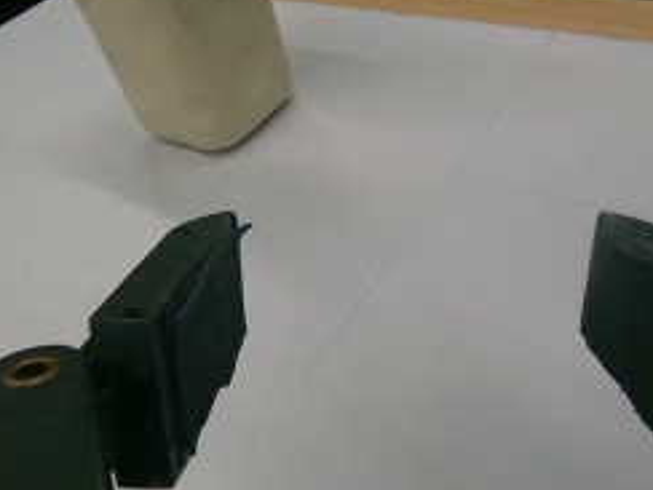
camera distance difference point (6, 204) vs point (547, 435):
16.9 cm.
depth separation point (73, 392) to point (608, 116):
23.4 cm.
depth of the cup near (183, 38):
29.4 cm.
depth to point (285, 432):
21.7 cm.
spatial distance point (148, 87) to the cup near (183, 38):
4.5 cm.
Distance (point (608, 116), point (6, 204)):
35.1 cm.
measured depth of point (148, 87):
32.6 cm.
